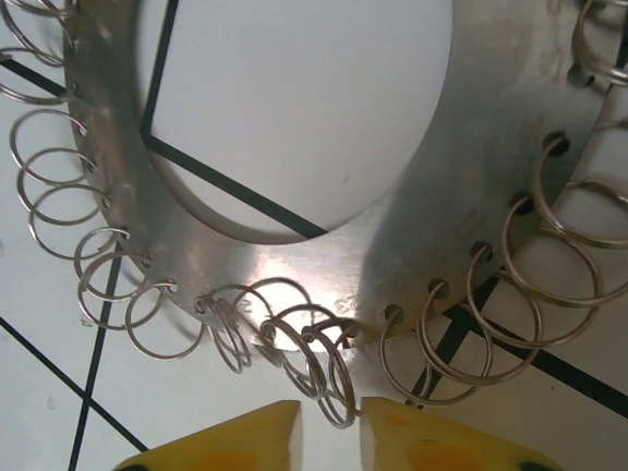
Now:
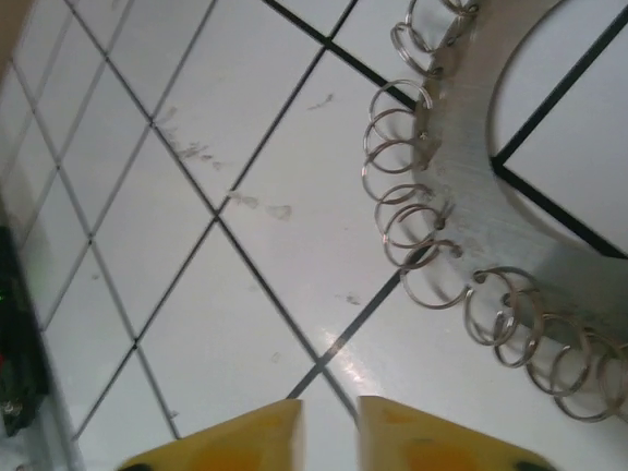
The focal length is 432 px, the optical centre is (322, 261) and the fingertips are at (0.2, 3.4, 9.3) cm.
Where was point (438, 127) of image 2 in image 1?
[104, 152]
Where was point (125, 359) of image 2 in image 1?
out of view
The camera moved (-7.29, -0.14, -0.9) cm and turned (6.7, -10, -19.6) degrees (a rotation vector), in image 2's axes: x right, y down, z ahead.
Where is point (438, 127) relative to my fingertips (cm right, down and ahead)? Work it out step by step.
Same point in image 1: (104, 152)
Lens distortion: small
With the camera's turn undone = (104, 152) rotated by (-6.7, 10, 19.6) degrees = (231, 160)
Parallax in x = 231 − 438 = -207 px
Pixels from centre = 231 − 322 = -91 px
Depth = (focal length × move right − pixels from centre × move ahead) / parallax = (432 × (-7.29) − (-91) × (-0.9)) / (-207) = (-3149.28 − 81.9) / (-207) = -3231.18 / (-207) = 15.6 cm
Right of the camera = (x − centre x) × depth / focal length = (438 − 322) × 15.6 / 432 = 4.2 cm
Down from the camera = (y − centre y) × depth / focal length = (127 − 261) × 15.6 / 432 = -4.8 cm
Offset = (right, down, depth) − fingertips = (4.2, -4.8, 15.6) − (0.2, 3.4, 9.3) = (4.0, -8.2, 6.3) cm
Would the fingertips close on that exact spot? no
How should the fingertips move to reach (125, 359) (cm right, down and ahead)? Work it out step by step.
Same point in image 1: out of view, so can't triangulate
Depth ≈ 26.6 cm
Right of the camera = (x − centre x) × depth / focal length = (125 − 322) × 26.6 / 432 = -12.1 cm
Down from the camera = (y − centre y) × depth / focal length = (359 − 261) × 26.6 / 432 = 6.0 cm
Offset = (right, down, depth) − fingertips = (-12.1, 6.0, 26.6) − (0.2, 3.4, 9.3) = (-12.3, 2.6, 17.3) cm
Would the fingertips close on that exact spot? no
